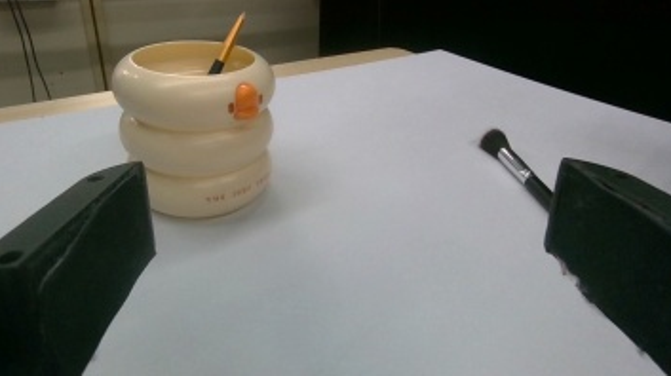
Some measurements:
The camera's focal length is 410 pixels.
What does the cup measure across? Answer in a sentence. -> From the image, the width of the cup is estimated at 9.6 centimeters.
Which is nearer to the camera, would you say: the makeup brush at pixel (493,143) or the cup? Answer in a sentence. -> Of the makeup brush at pixel (493,143) and the cup, the camera is closer to the cup.
